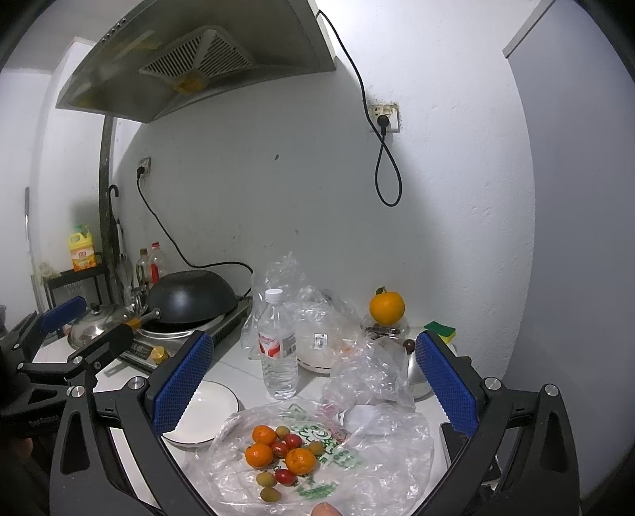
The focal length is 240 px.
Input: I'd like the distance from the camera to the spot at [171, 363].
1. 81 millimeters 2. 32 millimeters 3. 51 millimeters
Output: 1. 81 millimeters
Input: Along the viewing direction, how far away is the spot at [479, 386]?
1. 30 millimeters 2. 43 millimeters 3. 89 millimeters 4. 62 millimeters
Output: 4. 62 millimeters
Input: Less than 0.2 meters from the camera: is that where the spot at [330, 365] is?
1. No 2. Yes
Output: 1. No
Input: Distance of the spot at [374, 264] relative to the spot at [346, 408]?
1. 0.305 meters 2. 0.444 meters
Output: 2. 0.444 meters
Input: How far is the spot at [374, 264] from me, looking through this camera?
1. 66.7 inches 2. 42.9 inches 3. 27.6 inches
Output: 3. 27.6 inches
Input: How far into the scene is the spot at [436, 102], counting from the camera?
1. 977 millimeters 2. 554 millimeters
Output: 2. 554 millimeters
